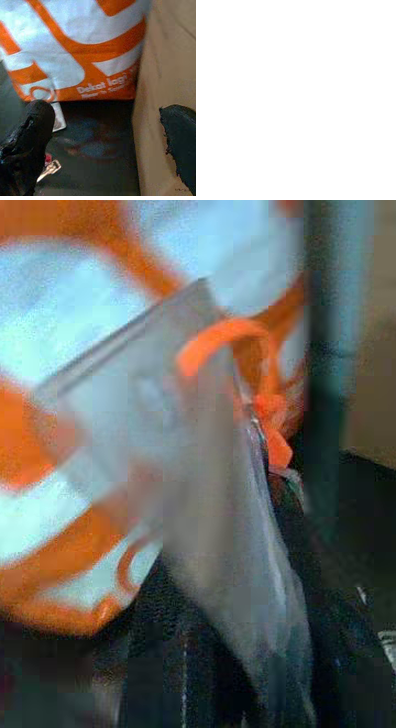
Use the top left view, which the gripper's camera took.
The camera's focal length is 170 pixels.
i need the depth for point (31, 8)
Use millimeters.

About 220 mm.

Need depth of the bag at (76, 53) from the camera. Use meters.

About 0.247 m.

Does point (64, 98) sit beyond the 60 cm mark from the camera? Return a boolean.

False

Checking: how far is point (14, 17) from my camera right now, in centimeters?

About 23.6 cm.

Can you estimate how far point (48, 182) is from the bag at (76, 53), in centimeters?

About 20.3 cm.

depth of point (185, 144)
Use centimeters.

About 7.8 cm.

